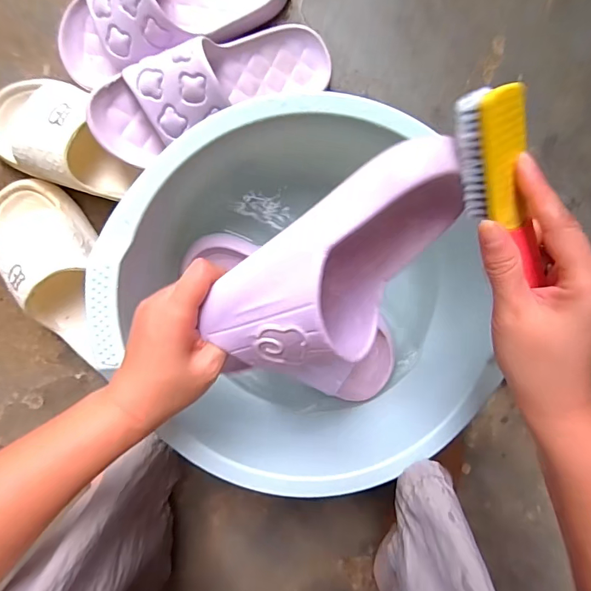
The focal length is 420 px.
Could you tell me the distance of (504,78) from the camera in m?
0.474

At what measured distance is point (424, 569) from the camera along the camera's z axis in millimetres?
330

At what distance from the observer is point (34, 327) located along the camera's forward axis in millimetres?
524

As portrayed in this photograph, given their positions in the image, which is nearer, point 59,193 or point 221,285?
point 221,285

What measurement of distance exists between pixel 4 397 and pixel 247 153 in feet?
1.359

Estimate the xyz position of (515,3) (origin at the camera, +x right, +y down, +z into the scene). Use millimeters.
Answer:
(256, -341, 464)

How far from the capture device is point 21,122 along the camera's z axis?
17.60 inches

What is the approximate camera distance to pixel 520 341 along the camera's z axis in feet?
0.806

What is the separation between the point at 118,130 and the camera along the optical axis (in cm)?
42.1

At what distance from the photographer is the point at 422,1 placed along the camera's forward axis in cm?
46.4

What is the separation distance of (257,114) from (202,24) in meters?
0.191

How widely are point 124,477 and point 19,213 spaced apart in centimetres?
30.7

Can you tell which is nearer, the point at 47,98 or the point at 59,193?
the point at 47,98

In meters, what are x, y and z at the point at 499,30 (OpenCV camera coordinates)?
(0.238, -0.310, 0.468)

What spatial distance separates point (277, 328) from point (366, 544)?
43.2 centimetres

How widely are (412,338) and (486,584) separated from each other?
0.850ft

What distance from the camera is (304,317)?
0.894 feet

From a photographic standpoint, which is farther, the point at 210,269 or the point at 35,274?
the point at 35,274

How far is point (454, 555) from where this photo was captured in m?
0.302

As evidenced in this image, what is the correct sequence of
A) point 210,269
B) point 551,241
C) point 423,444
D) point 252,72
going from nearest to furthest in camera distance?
point 551,241 < point 210,269 < point 423,444 < point 252,72

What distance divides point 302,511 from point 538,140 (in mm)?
553

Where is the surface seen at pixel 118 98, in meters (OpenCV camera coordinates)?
(-0.170, -0.191, 0.416)

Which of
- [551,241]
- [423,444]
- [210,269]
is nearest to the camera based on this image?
[551,241]
